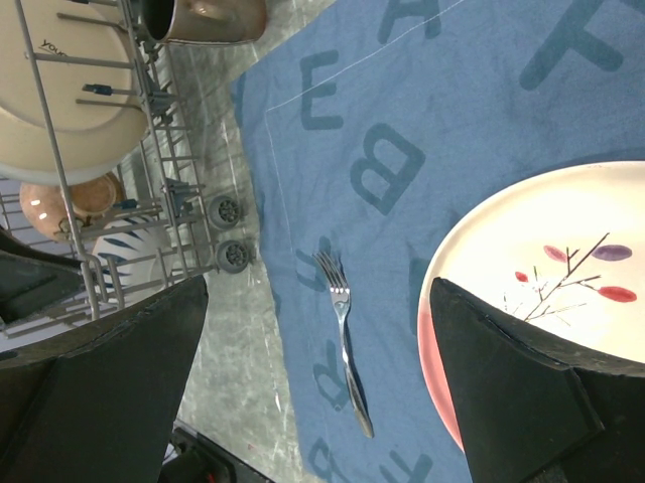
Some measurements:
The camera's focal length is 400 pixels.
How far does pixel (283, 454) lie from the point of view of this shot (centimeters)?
about 45.4 centimeters

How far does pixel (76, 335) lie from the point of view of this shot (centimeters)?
about 9.1 centimeters

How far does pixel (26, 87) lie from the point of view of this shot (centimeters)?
about 34.1 centimeters

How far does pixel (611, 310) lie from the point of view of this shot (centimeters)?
about 18.7 centimeters

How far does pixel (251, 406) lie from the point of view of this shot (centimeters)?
about 49.0 centimeters

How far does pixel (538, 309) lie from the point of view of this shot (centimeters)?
about 21.2 centimeters

